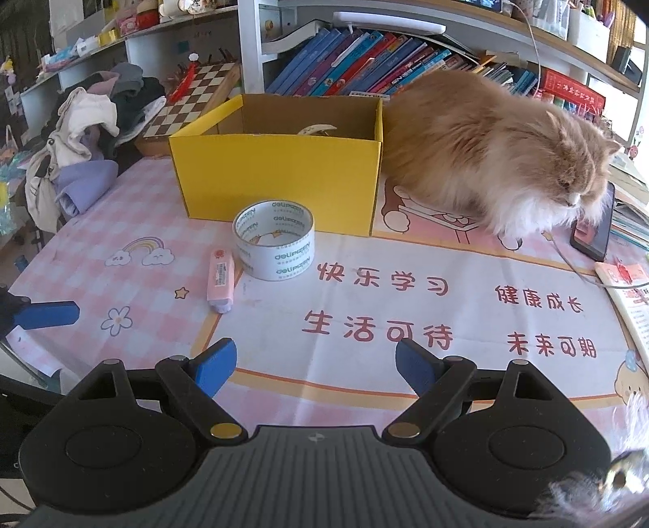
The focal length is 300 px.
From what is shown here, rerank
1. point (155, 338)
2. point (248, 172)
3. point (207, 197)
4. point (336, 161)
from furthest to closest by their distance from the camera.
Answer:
point (207, 197), point (248, 172), point (336, 161), point (155, 338)

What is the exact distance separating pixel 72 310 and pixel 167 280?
0.13m

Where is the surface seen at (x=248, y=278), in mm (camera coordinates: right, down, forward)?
(-67, 8, 301)

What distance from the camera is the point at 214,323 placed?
26.3 centimetres

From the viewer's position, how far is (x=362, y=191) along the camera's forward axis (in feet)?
1.00

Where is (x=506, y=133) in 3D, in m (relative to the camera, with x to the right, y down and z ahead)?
(0.223, -0.160, 0.274)

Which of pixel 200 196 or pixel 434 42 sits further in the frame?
pixel 434 42

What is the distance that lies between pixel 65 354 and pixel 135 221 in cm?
21.9

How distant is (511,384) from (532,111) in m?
0.34

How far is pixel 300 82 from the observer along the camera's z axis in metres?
0.61

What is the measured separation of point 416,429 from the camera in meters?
0.06

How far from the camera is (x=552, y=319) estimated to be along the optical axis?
0.833 ft

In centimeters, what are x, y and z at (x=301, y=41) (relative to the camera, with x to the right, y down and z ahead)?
(-2.8, -48.5, 50.9)

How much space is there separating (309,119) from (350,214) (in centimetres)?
22.9

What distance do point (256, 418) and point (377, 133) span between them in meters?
0.29

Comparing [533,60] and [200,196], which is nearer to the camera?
[200,196]

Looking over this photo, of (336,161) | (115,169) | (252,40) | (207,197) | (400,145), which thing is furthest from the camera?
(252,40)

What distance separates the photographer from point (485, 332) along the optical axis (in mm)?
250

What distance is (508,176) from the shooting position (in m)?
0.28

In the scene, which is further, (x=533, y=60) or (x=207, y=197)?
(x=533, y=60)

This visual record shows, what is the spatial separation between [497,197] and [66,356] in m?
0.52

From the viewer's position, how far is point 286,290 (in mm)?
290

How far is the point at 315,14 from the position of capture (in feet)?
2.01
